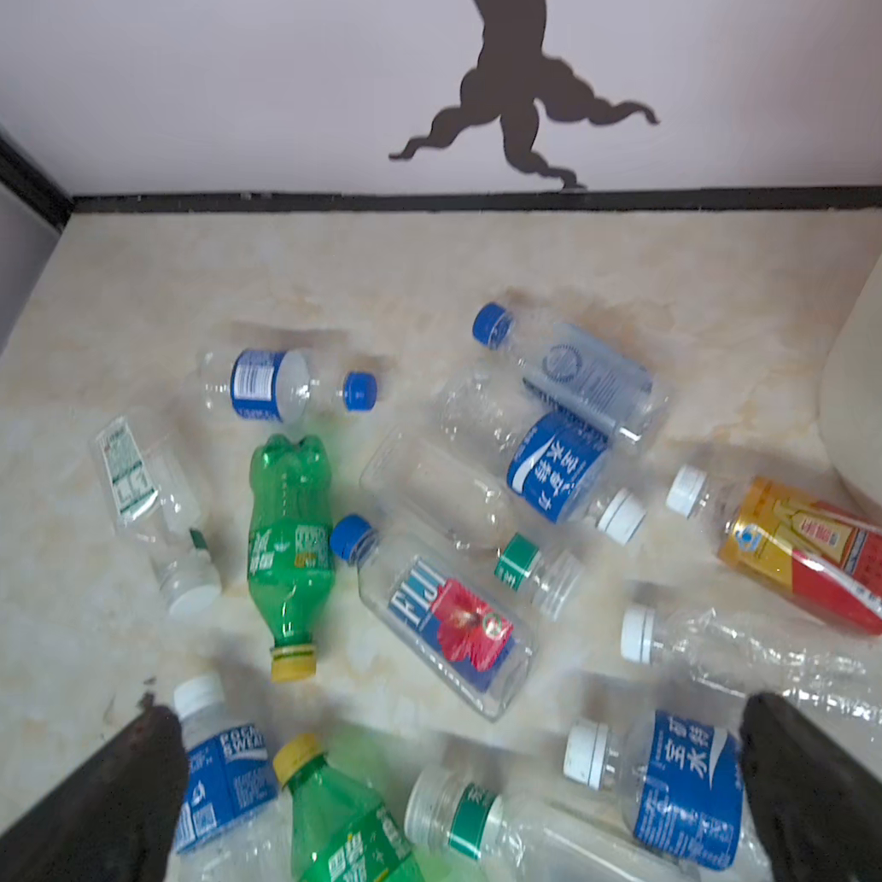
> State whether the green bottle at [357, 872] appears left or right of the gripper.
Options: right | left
left
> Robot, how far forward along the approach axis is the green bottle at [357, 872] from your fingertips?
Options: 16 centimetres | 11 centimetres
11 centimetres
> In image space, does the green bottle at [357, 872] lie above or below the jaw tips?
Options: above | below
below
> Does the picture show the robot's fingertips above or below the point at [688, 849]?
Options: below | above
above
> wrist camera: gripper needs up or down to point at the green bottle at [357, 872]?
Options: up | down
down
